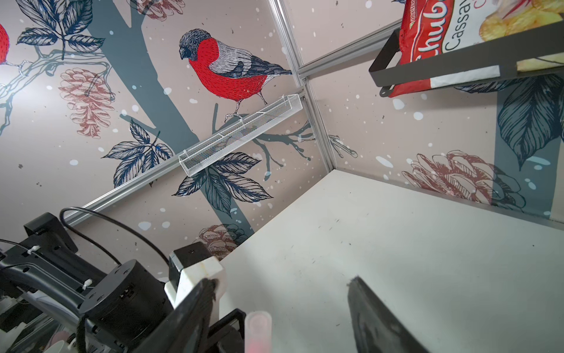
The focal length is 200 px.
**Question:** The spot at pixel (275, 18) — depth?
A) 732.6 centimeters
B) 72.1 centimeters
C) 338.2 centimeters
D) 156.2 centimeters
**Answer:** B) 72.1 centimeters

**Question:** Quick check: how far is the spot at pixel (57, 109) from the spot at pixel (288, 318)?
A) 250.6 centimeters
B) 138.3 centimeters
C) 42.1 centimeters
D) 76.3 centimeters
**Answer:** D) 76.3 centimeters

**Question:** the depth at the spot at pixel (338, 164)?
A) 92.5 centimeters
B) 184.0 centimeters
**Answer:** A) 92.5 centimeters

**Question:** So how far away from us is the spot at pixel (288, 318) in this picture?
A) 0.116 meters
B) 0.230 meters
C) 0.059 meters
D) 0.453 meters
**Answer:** D) 0.453 meters

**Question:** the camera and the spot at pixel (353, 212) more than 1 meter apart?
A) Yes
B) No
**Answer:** B) No

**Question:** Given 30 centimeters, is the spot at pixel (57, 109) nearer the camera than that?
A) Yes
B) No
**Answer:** B) No

